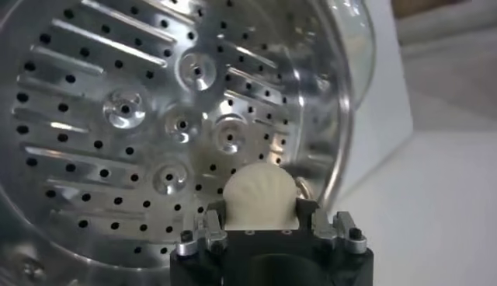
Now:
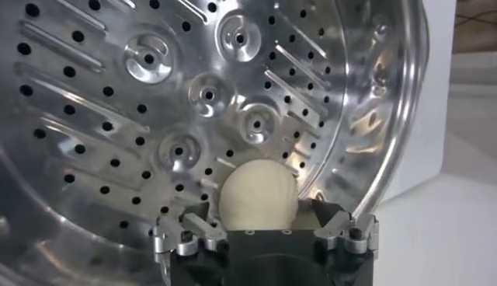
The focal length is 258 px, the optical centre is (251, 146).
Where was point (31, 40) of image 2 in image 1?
[26, 121]
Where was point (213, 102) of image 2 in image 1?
[187, 129]
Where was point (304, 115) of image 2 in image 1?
[269, 118]
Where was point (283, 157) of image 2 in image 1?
[260, 158]
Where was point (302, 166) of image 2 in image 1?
[278, 161]
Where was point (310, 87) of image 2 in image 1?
[267, 94]
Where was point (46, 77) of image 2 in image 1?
[44, 147]
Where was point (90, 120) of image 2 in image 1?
[88, 172]
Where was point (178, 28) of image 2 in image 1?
[143, 77]
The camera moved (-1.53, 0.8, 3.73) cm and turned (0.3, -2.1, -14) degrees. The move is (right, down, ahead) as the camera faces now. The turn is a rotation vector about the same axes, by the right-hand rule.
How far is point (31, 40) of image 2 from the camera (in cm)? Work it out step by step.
Match in image 1: (26, 121)
Lens distortion: small
Corrected for the turn = (26, 121) rotated by (-0.3, 2.1, 14) degrees = (54, 72)
Disparity in y = 72 - 40 = 32 px
Pixels from centre = 72 - 146 = -74 px
Depth = (focal length * move down - pixels from centre * move ahead) / disparity = (258 * 0.8 - (-74) * 3.73) / 32 = (206.4 - (-276.02)) / 32 = 482.42 / 32 = 15.1 cm
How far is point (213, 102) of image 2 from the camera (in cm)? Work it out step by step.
Match in image 1: (187, 129)
Lens distortion: small
Corrected for the turn = (187, 129) rotated by (-0.3, 2.1, 14) degrees = (203, 117)
Disparity in y = 117 - 102 = 15 px
Pixels from centre = 117 - 146 = -29 px
Depth = (focal length * move down - pixels from centre * move ahead) / disparity = (258 * 0.8 - (-29) * 3.73) / 15 = (206.4 - (-108.17)) / 15 = 314.57 / 15 = 21.0 cm
